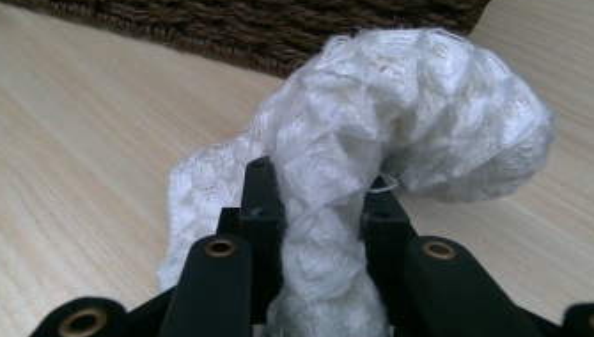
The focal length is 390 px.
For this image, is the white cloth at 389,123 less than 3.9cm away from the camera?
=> no
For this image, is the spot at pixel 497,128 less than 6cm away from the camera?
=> no
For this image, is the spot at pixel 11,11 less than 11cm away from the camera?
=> no
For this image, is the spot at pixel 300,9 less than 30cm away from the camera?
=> yes
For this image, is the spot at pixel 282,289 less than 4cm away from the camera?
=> no
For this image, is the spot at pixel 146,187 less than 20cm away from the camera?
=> yes
